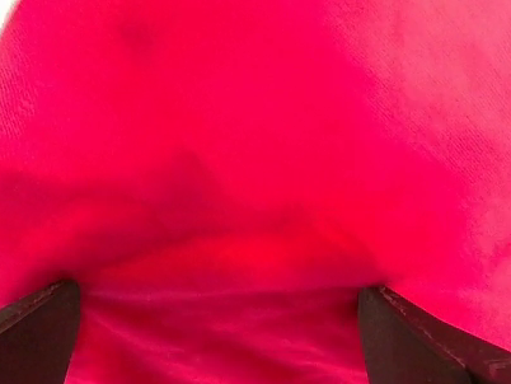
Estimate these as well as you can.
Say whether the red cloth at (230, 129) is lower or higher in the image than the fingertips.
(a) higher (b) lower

a

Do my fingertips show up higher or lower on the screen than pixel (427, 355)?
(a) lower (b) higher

b

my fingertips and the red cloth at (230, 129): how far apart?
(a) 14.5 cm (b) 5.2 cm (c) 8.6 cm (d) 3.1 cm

b

